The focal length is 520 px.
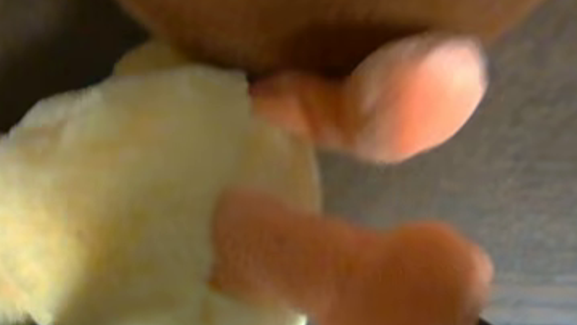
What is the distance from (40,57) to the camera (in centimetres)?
14.6

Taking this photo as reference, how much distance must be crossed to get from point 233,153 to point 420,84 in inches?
1.58

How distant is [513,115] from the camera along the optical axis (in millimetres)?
151

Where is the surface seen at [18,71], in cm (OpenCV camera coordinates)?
(-7.7, -2.6, 14.6)

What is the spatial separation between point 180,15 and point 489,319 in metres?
0.120

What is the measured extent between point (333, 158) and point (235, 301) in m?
0.063

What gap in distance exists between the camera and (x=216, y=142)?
0.110 metres

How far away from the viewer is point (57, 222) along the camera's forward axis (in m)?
0.099

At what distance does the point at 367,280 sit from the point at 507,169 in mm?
82

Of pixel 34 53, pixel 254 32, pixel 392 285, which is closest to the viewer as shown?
pixel 392 285

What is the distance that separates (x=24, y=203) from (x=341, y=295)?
0.064 metres

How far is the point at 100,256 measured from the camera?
96 millimetres

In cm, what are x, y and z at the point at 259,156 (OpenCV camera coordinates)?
(-0.6, -0.1, 11.1)

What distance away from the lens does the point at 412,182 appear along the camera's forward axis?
151 mm

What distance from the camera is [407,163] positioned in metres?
0.150

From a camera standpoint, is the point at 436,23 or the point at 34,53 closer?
the point at 436,23

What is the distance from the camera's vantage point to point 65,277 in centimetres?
9.6

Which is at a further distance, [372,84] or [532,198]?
[532,198]

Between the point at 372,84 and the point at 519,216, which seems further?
the point at 519,216

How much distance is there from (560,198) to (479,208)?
2.3cm

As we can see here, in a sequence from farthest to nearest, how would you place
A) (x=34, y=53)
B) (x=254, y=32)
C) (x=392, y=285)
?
1. (x=34, y=53)
2. (x=254, y=32)
3. (x=392, y=285)

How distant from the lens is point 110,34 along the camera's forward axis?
14.6 cm

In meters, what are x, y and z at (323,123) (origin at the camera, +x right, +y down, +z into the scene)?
(0.008, -0.009, 0.114)
